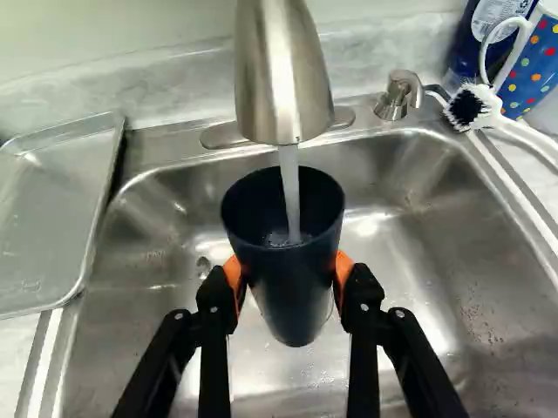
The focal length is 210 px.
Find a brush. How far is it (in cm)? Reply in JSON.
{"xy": [475, 106], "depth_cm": 28.8}
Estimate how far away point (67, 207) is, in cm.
29.4
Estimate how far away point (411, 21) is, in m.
0.33
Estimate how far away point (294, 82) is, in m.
0.10
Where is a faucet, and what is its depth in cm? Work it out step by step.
Location: (283, 104)
Edges: (235, 72), (326, 72)
Span in pixels = 326 - 235 = 91 px
Actual span ≈ 4.5 cm
Depth = focal length × actual span / span in pixels = 210 × 4.5 / 91 = 10.4 cm
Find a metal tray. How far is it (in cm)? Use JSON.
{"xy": [57, 169], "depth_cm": 34.1}
